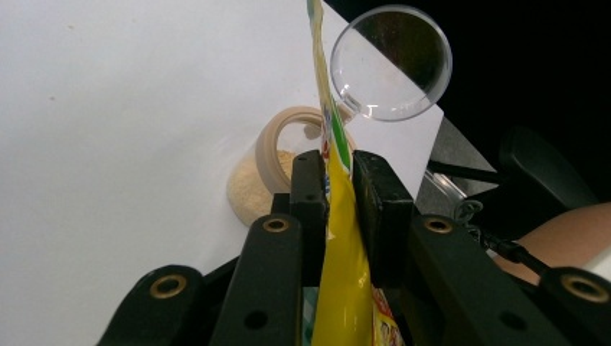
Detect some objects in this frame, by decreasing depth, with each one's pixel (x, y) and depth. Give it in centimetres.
- black chair: [533, 183], 36.2 cm
- clear round plastic lid: [394, 62], 21.4 cm
- beige tape roll: [270, 169], 20.2 cm

